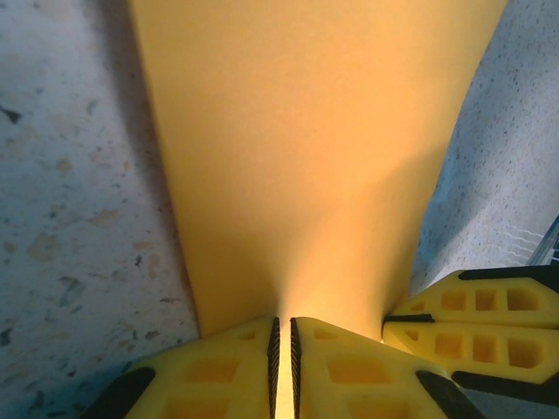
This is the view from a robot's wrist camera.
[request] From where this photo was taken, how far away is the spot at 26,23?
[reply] About 0.041 meters.
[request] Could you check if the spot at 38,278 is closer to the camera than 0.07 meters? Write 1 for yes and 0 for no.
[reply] 1
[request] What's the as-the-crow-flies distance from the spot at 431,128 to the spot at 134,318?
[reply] Roughly 0.112 meters.
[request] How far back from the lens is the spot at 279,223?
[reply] The depth is 0.082 meters.
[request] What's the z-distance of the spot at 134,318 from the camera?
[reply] I'd estimate 0.063 meters.
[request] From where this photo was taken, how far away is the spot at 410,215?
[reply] 0.131 meters.
